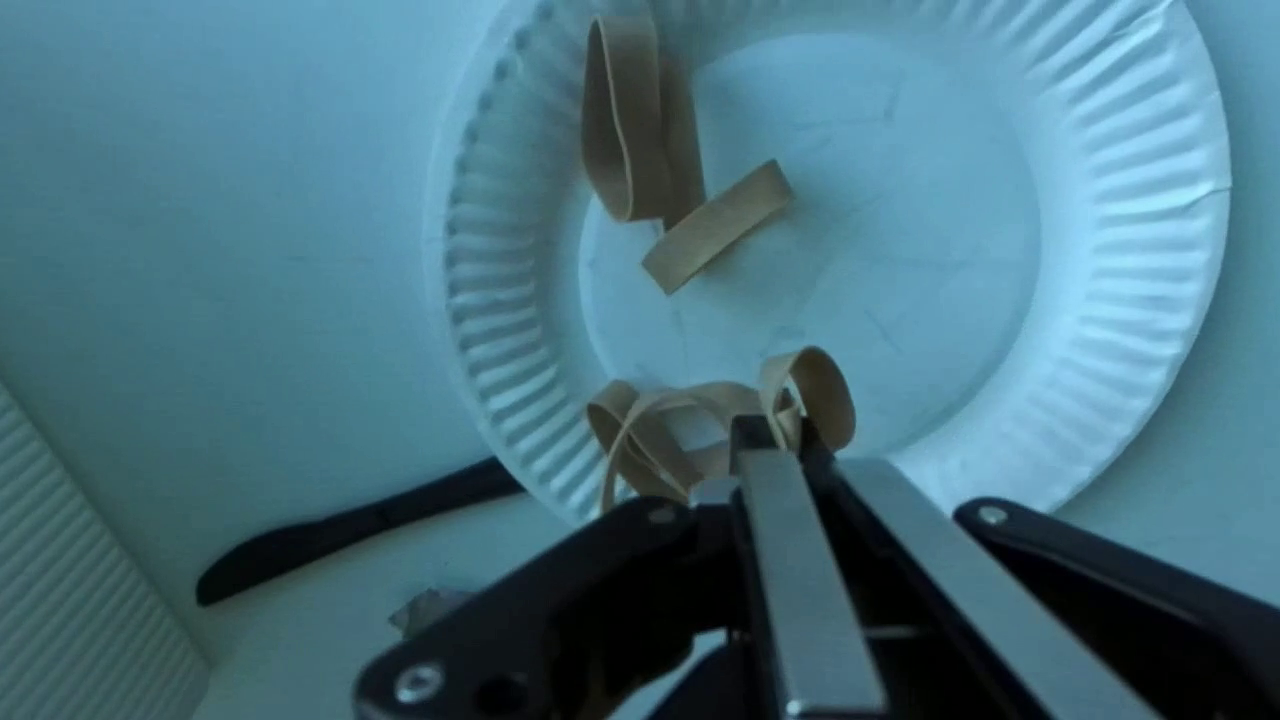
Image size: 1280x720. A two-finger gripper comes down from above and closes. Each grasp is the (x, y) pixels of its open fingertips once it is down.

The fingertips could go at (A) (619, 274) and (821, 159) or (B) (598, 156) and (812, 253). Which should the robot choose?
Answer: A

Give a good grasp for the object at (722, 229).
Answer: [[631, 288], [794, 112]]

